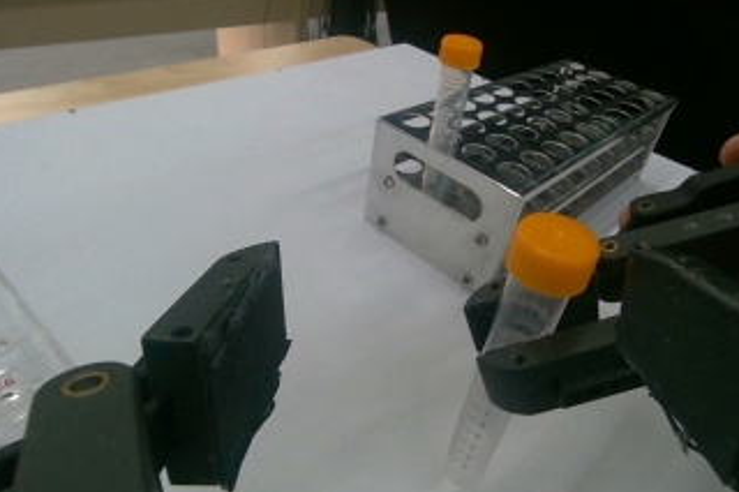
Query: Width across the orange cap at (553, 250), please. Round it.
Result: 2 cm
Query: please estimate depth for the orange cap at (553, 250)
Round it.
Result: 12 cm
